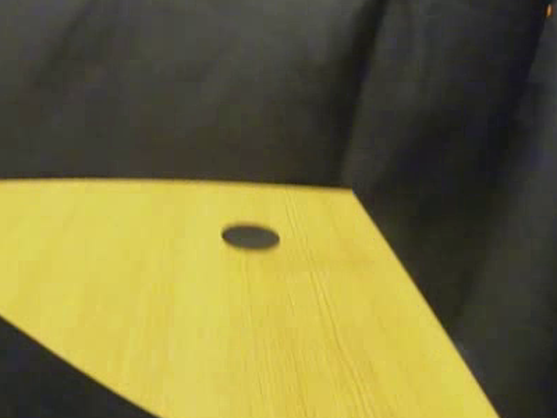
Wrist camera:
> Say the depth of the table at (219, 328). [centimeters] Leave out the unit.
29.1
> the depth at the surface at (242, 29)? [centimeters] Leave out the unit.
52.1
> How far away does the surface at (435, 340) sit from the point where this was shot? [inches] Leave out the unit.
11.8
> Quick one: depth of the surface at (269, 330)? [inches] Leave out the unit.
11.5
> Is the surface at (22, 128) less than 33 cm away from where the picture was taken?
No.
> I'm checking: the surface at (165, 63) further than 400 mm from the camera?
Yes.
